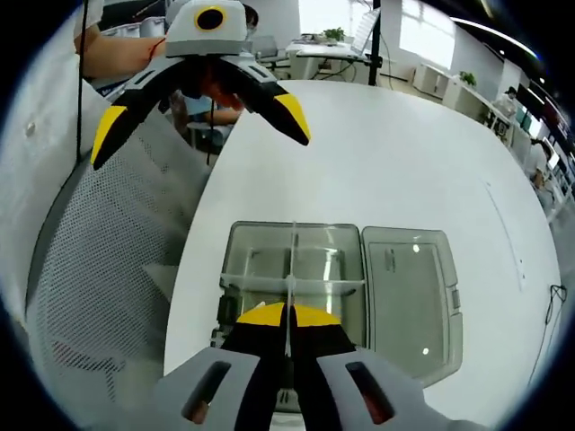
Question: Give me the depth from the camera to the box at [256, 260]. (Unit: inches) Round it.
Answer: roughly 8 inches

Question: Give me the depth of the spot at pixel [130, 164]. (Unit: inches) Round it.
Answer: roughly 7 inches

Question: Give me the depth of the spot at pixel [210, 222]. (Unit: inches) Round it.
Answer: roughly 9 inches

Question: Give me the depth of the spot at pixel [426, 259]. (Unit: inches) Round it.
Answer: roughly 6 inches

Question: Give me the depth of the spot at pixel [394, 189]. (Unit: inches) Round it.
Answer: roughly 10 inches

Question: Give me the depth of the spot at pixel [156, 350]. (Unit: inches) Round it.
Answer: roughly 6 inches

